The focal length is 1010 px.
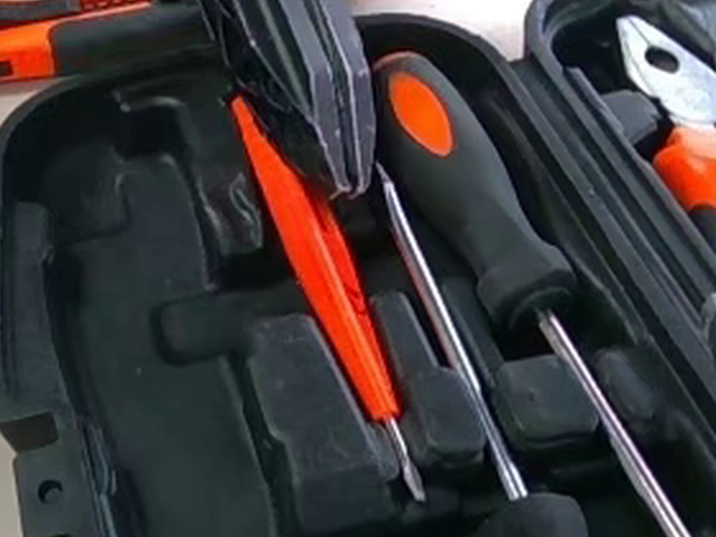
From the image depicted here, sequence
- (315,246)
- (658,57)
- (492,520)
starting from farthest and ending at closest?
(658,57)
(315,246)
(492,520)

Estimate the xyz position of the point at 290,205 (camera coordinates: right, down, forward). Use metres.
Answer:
(-0.017, -0.015, 0.244)

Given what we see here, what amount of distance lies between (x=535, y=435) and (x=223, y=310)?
0.078 meters

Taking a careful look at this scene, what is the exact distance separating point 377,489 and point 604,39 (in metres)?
0.156

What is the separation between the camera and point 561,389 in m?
0.217

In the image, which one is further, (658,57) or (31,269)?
(658,57)

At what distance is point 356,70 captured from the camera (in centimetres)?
25.0

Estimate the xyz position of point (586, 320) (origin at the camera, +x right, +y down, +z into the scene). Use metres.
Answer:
(0.050, 0.011, 0.234)

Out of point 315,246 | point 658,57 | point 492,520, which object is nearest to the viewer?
point 492,520

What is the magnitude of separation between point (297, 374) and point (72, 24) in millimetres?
150

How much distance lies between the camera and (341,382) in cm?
21.6

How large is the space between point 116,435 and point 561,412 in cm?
9.5

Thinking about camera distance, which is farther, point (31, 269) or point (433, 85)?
point (433, 85)

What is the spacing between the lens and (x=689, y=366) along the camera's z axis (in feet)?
0.714

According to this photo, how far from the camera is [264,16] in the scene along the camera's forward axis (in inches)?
9.60

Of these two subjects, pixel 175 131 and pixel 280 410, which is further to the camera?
pixel 175 131

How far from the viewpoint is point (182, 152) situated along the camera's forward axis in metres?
0.264

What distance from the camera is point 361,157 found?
24.8cm

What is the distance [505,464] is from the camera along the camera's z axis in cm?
20.9

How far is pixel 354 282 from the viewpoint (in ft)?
0.772

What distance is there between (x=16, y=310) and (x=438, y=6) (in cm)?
17.6

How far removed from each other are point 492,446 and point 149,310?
0.284 ft

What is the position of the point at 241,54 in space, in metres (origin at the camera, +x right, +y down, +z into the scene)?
(-0.029, -0.054, 0.252)
